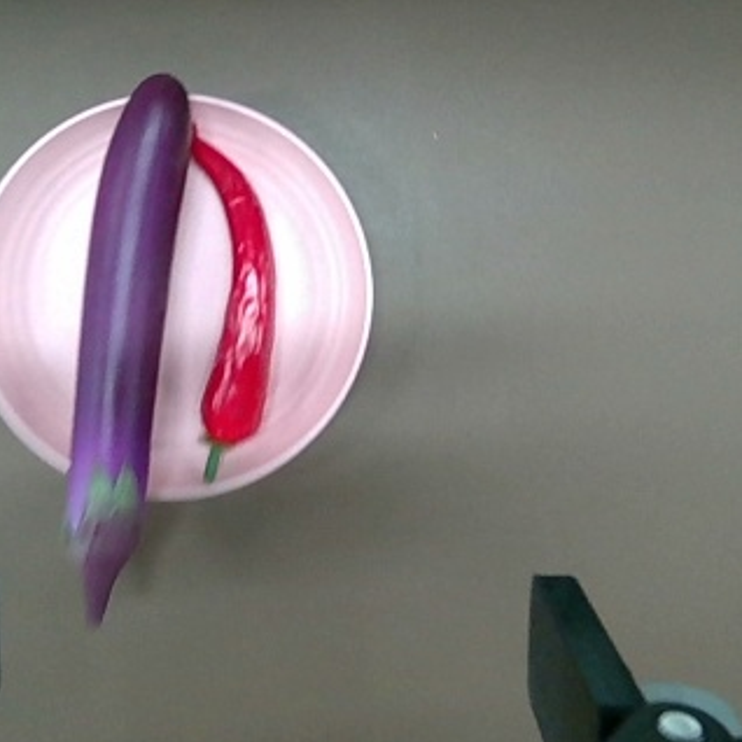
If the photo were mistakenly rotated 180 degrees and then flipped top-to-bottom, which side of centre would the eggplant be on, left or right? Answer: right
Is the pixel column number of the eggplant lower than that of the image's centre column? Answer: yes
